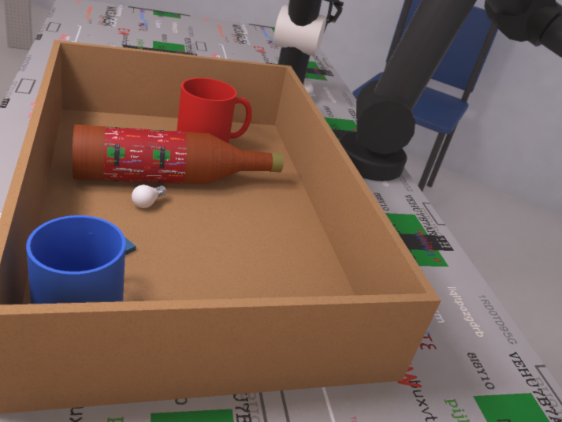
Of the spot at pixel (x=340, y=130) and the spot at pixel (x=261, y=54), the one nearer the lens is the spot at pixel (x=340, y=130).
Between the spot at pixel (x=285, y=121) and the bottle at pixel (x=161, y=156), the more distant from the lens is the spot at pixel (x=285, y=121).
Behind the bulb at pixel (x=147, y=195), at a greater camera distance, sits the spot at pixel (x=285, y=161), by 21 cm.
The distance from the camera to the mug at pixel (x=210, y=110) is 82 cm.
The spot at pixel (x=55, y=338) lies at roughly 43 cm from the camera.
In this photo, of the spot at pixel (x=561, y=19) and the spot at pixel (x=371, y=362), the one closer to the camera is the spot at pixel (x=371, y=362).
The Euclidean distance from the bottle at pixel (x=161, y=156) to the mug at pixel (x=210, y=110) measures 12 cm.
